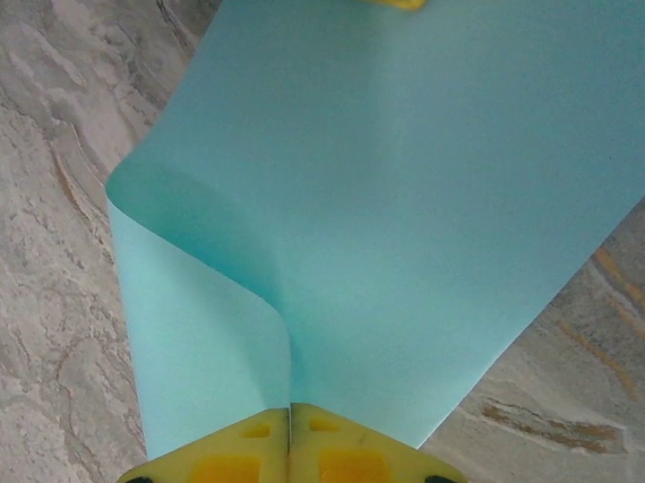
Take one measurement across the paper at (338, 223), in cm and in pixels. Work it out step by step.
True size ~ 11.3 cm
Edges: (112, 223), (617, 223)
Apparent size = 617 - 112 = 505 px
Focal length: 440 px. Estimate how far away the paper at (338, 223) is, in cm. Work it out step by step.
Depth = focal length * true size / apparent size = 440 * 11.3 / 505 = 9.8 cm
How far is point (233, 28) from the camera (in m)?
0.103
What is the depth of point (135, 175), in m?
0.115
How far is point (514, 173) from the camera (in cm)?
8.2
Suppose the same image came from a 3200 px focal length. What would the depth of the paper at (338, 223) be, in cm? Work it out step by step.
Depth = focal length * true size / apparent size = 3200 * 11.3 / 505 = 71.6 cm
